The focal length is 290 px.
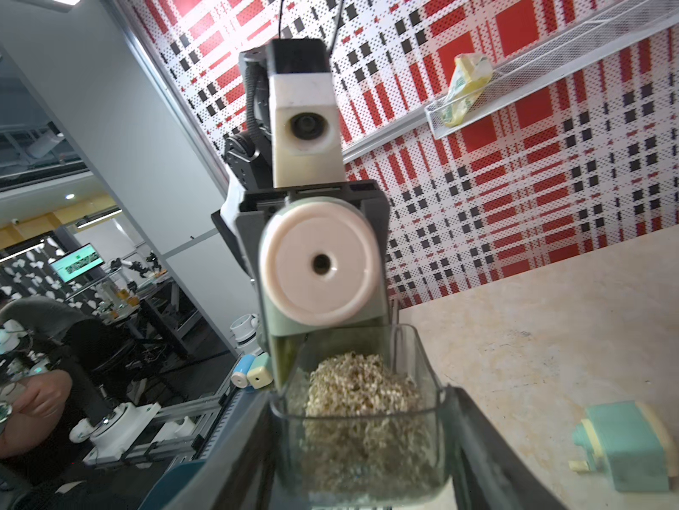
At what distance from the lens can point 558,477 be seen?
35.2 centimetres

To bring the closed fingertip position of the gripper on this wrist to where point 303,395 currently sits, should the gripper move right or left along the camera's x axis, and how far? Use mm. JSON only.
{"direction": "left", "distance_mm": 19}

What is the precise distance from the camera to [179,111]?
0.724 meters

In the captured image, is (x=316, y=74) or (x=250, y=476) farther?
(x=316, y=74)

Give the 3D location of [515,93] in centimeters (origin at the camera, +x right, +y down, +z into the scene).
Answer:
(33.5, -28.5, 51.3)

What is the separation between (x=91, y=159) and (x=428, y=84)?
3.028 feet

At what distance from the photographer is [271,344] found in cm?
12.8

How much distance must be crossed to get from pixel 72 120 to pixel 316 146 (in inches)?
39.01

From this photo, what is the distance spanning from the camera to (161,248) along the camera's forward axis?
95.2cm

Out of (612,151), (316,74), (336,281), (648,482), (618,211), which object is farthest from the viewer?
(618,211)

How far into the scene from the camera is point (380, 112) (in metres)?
0.643

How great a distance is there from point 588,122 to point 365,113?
0.477 meters

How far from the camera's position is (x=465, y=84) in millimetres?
485

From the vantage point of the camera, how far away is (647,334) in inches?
16.79

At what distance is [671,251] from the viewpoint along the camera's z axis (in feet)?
1.705

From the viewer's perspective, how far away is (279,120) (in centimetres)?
13.9

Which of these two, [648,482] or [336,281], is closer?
[336,281]

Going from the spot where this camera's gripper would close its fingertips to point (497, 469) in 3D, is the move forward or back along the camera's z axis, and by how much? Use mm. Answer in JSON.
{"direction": "back", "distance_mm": 39}

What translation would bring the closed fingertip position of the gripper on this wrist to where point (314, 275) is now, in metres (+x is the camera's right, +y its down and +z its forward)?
(-0.017, -0.042, 0.022)

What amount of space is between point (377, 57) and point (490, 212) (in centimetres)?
42.7

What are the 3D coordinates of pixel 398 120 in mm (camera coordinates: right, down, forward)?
(136, -283, 630)

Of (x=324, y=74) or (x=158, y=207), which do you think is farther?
(x=158, y=207)

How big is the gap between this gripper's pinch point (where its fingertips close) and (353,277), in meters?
0.046

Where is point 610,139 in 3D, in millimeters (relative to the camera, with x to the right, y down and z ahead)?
(584, -231, 567)

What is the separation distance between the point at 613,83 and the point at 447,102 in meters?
0.349

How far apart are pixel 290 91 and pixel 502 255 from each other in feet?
2.457

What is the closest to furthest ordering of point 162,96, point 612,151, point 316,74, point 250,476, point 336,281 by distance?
point 250,476 < point 336,281 < point 316,74 < point 612,151 < point 162,96
